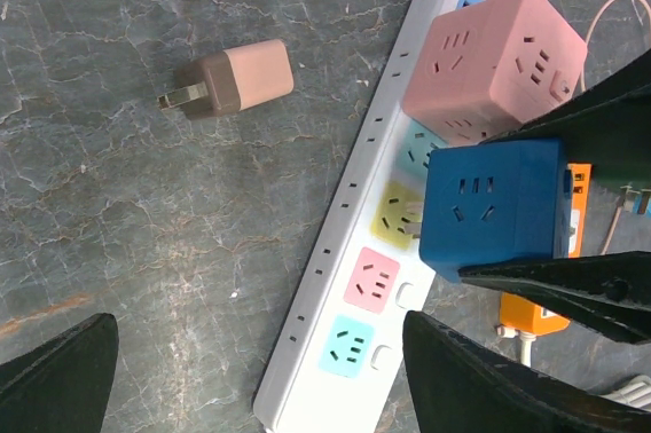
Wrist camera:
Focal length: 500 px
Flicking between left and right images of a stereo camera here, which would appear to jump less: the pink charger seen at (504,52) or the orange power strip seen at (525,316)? the orange power strip
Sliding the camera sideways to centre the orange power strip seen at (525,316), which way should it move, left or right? right
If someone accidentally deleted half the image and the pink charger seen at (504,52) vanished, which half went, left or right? right
